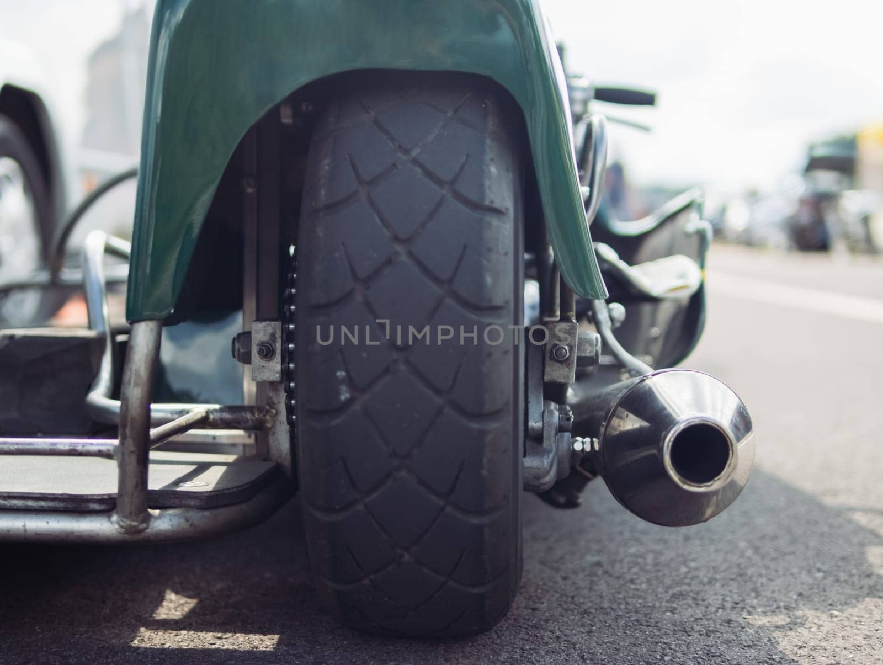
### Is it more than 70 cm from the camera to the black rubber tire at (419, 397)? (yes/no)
yes

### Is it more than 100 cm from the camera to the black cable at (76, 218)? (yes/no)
yes

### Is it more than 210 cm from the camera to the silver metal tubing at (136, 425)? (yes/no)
no

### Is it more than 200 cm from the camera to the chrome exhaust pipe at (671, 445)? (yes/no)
no

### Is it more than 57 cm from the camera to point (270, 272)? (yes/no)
yes

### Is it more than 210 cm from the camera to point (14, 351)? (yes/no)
no

